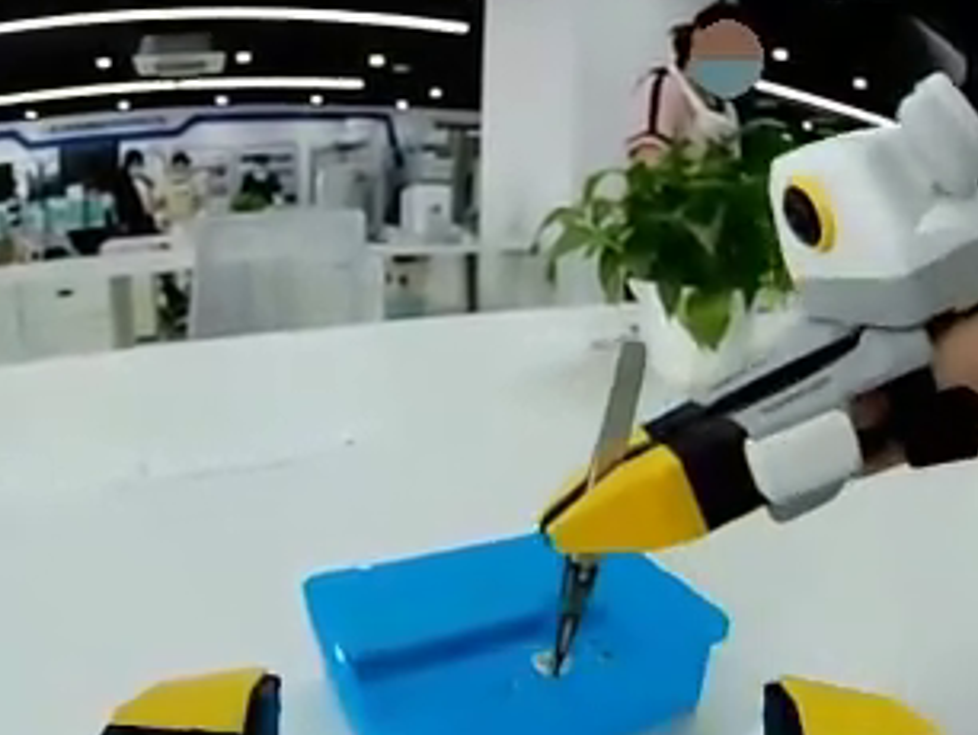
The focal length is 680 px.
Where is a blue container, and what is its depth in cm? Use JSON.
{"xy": [433, 640], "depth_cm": 33.4}
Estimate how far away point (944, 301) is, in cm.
17.9
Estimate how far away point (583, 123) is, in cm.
323.4
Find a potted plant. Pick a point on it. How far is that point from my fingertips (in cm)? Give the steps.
Where the fingertips would meet: pixel (546, 669), depth ~ 11.6 cm
Potted plant: pixel (672, 228), depth ~ 76.2 cm
Forward = object depth - fingertip depth = 76.2 - 11.6 = 64.6 cm
Right of the fingertips ~ 16.5 cm
Down from the fingertips ~ -20.3 cm
Straight-line distance = sqrt(forward**2 + right**2 + down**2) = sqrt(64.6**2 + 16.5**2 + (-20.3)**2) = 69.7 cm
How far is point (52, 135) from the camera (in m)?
4.26
